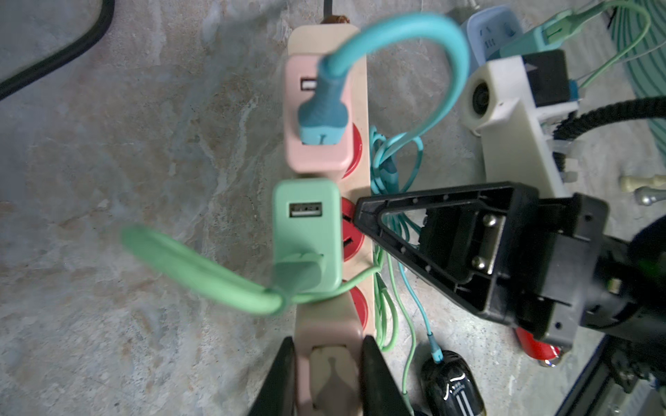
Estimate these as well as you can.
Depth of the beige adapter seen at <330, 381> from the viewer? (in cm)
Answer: 6.9
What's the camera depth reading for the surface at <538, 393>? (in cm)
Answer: 29.7
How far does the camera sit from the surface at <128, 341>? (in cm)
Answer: 18.1
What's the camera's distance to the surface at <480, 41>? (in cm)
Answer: 26.1
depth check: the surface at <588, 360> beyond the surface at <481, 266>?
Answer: Yes.
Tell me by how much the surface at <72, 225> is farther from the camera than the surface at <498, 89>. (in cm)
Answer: 3.9
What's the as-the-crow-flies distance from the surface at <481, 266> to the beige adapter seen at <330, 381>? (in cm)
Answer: 9.6
